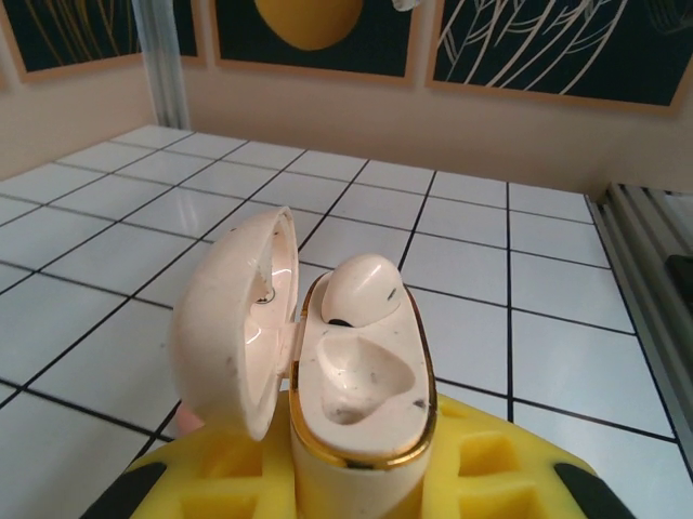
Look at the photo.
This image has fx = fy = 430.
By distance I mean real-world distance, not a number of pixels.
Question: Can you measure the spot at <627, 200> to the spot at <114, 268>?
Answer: 63.6 centimetres.

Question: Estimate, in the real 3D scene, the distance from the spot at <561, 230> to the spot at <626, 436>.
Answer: 27.3 centimetres.

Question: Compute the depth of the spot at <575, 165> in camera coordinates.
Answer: 61.9 centimetres.

